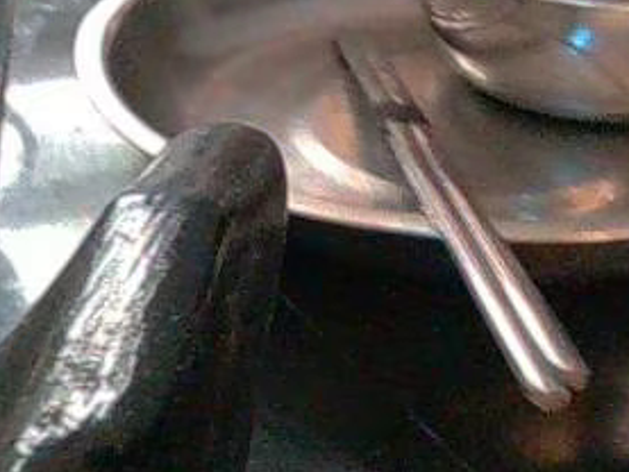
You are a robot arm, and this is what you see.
What's the depth to the plate at (223, 62)?
1: 25.2cm 2: 12.1cm
Answer: 1: 25.2cm
Out of pixel (371, 352) and pixel (66, 189), which one is the farther away?
1: pixel (371, 352) 2: pixel (66, 189)
Answer: 2: pixel (66, 189)
Pixel (364, 98) — depth?
1: 24.9cm 2: 64.5cm 3: 40.1cm
Answer: 1: 24.9cm
I want to know how far the plate at (223, 62) is from pixel (91, 39).
1: 3.1cm 2: 5.6cm 3: 1.7cm
Answer: 2: 5.6cm
What's the camera depth reading for pixel (91, 39)?
1: 11.4cm 2: 6.4cm 3: 20.2cm 4: 3.6cm
Answer: 3: 20.2cm
What's the camera's distance to pixel (107, 214)?
1: 7.4cm 2: 13.4cm 3: 2.2cm 4: 4.1cm
Answer: 1: 7.4cm
Answer this for the image: pixel (614, 112) closer to the camera than pixel (278, 189)?
1: Yes 2: No
Answer: 2: No
